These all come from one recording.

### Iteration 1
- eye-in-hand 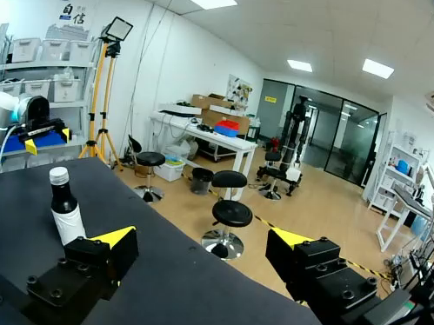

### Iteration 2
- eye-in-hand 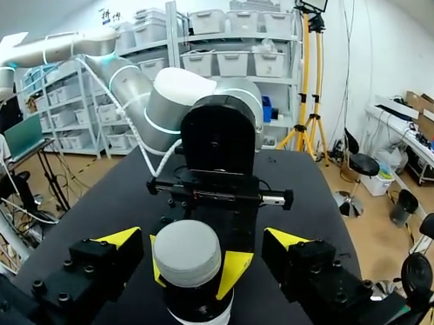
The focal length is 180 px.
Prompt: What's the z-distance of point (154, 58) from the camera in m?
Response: roughly 1.73 metres

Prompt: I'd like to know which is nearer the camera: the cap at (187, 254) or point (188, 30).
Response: the cap at (187, 254)

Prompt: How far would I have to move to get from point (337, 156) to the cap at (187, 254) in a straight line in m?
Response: roughly 2.61 metres

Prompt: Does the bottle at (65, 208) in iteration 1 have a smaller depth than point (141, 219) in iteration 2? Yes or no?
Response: yes

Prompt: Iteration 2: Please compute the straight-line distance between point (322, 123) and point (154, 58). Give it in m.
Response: roughly 2.16 metres

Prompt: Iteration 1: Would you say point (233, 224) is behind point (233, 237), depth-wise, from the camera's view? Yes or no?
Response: no

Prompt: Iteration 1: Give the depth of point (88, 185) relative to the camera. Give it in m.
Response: roughly 0.55 metres

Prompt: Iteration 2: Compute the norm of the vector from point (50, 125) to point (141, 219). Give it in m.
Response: roughly 3.27 metres

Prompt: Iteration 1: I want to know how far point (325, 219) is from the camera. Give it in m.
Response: roughly 2.26 metres

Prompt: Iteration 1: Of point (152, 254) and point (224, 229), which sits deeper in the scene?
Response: point (224, 229)

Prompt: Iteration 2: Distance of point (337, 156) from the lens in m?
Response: roughly 2.10 metres

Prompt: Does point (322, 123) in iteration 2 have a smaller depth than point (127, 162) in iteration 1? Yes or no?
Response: yes

